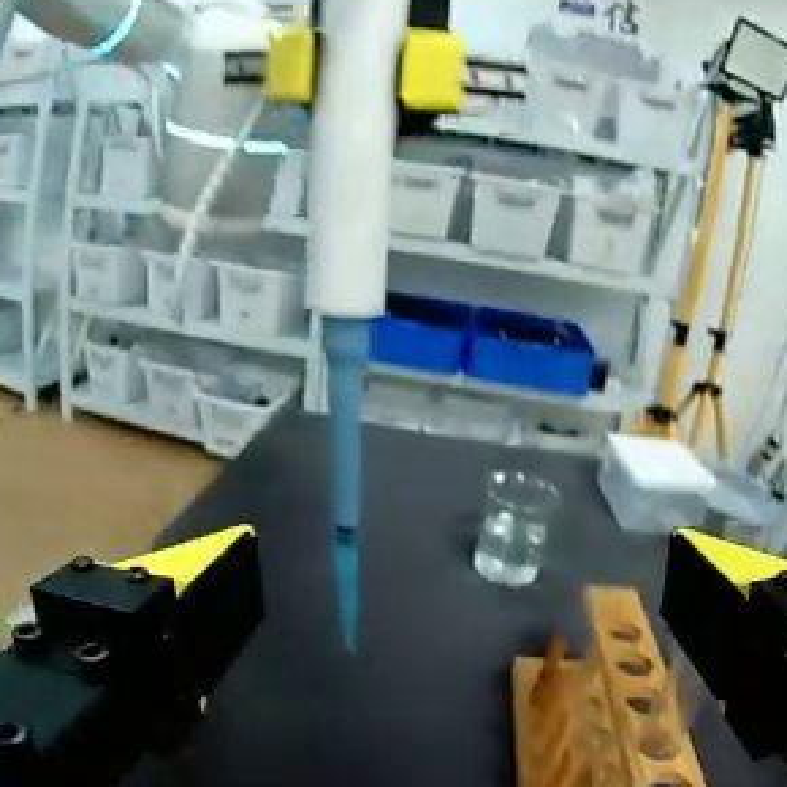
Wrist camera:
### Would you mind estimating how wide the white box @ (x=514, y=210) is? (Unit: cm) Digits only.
23.8

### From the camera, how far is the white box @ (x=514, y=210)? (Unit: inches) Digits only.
69.1

